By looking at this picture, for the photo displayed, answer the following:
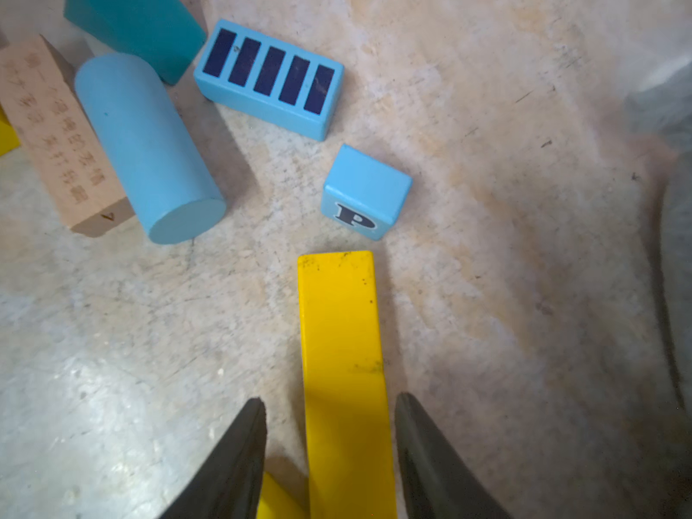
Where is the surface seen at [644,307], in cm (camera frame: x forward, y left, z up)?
(14.4, -13.7, -2.1)

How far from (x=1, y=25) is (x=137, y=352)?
15.2 cm

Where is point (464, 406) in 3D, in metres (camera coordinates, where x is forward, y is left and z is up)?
(0.126, -0.049, -0.057)

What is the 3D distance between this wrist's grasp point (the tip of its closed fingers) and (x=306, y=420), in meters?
0.013

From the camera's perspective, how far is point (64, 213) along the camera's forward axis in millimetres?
100

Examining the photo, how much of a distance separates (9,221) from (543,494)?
242mm

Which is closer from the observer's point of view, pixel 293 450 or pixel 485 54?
pixel 293 450

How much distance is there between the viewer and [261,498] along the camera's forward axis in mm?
97

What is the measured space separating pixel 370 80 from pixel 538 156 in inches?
3.52

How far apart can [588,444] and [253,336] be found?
0.147 m

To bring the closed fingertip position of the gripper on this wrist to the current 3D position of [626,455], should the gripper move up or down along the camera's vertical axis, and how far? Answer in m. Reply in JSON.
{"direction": "down", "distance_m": 0.028}

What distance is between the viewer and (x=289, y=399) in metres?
0.117

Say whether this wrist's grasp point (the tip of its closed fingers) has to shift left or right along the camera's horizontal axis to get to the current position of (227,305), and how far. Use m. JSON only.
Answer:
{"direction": "left", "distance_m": 0.044}

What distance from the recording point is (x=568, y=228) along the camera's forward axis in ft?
0.474

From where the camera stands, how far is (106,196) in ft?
0.338

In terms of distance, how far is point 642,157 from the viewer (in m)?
0.156

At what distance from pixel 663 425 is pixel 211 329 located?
0.650 ft

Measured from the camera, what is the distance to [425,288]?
0.429 ft

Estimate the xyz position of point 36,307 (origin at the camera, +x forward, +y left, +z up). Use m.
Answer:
(0.107, 0.123, -0.018)

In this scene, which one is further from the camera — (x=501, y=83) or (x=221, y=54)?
(x=501, y=83)

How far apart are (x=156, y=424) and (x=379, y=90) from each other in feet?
0.544

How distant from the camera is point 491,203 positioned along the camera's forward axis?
14.1 centimetres

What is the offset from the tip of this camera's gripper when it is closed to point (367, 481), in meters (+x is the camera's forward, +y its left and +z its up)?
(0.009, -0.013, -0.024)

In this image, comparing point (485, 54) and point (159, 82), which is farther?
point (485, 54)

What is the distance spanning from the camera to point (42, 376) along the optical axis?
0.341ft
